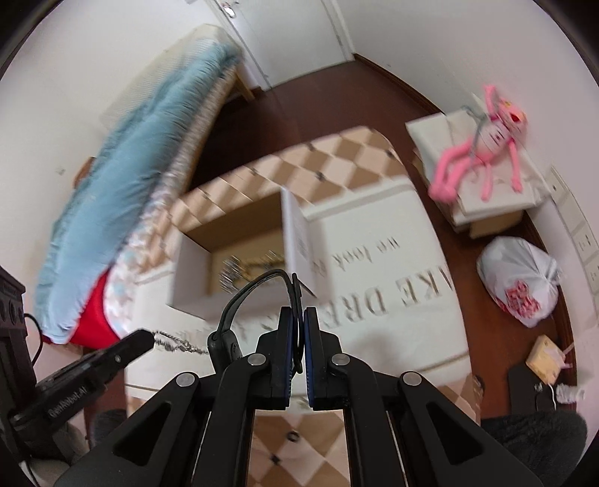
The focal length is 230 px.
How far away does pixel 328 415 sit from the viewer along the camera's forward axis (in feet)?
0.66

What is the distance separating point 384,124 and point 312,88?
846 millimetres

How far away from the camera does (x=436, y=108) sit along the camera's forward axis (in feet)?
2.71

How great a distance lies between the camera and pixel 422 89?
34.01 inches

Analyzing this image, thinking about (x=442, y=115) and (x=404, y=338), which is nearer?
(x=404, y=338)

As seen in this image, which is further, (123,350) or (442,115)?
(442,115)

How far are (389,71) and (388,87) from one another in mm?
139

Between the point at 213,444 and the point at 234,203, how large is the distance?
16.03 inches

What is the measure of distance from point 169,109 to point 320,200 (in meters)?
0.76

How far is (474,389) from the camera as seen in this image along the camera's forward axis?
154mm

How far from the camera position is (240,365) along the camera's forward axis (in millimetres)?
70

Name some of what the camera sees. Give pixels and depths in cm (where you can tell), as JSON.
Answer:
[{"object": "pink plush toy", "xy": [483, 149], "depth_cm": 46.3}, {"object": "bed", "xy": [142, 149], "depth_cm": 52.3}, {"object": "silver chain", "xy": [175, 343]}, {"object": "black watch", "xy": [224, 351], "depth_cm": 11.1}]

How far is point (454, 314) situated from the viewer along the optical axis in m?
0.20

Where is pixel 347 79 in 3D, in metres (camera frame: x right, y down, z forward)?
(0.389, -1.366, 1.387)

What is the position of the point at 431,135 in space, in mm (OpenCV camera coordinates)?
(443, -398, 595)

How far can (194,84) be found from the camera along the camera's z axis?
0.80 meters

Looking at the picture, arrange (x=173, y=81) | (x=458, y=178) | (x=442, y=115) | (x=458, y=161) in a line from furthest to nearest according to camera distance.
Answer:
1. (x=173, y=81)
2. (x=442, y=115)
3. (x=458, y=161)
4. (x=458, y=178)

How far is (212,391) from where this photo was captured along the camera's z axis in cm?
6.3
